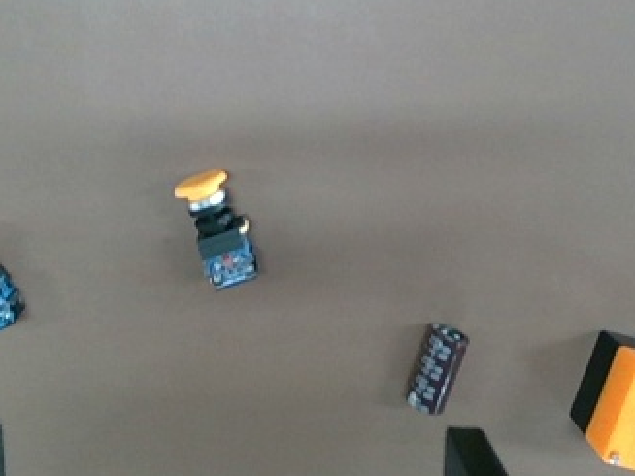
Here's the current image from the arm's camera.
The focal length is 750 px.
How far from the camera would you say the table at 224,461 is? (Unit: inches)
Roughly 24.0 inches.

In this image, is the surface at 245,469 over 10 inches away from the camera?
Yep.

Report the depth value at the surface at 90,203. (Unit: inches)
Roughly 21.5 inches.

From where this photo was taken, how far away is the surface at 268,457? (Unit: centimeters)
Roughly 61.0 centimeters.

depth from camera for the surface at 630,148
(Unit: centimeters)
Roughly 56.0 centimeters.

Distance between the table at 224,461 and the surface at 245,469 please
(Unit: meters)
Roughly 0.018 meters.

